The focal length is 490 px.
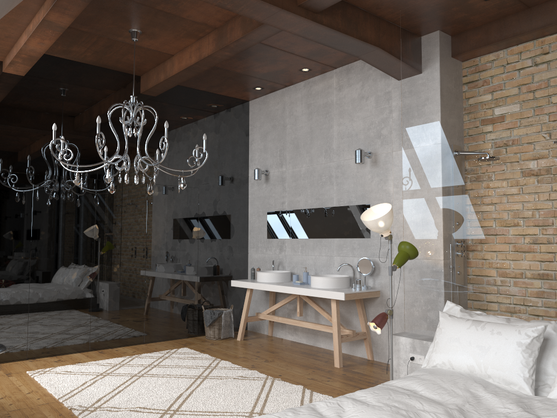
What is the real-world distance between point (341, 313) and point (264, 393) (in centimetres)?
185

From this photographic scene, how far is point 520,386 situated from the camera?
2.84 meters

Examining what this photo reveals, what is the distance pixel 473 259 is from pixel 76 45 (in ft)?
14.8

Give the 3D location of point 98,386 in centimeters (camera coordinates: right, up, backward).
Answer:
(-156, -154, -423)

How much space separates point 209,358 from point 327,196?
232 cm

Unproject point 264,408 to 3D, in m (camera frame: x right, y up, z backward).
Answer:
(-0.10, -1.51, -3.68)

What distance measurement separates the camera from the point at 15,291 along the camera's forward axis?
5.16 meters

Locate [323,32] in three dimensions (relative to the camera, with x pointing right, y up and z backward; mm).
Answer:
(384, 1518, -4202)

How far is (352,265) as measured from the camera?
214 inches

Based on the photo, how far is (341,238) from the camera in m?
5.71

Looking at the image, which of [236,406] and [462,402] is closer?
[462,402]

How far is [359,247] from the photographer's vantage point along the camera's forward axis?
5490 millimetres

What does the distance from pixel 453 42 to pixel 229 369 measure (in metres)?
3.61

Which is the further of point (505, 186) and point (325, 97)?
point (325, 97)

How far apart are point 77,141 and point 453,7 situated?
13.8ft

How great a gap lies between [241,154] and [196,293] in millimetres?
2093

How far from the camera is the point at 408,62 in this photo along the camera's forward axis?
4.33m

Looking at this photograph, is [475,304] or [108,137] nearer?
[475,304]

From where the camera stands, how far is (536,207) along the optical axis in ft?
11.2

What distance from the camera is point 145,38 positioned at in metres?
5.05

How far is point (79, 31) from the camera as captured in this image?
16.0ft

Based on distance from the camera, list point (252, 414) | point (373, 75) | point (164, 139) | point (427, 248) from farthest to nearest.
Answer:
point (164, 139) → point (373, 75) → point (427, 248) → point (252, 414)

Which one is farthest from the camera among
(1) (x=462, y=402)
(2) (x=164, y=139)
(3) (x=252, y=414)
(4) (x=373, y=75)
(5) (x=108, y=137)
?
(2) (x=164, y=139)
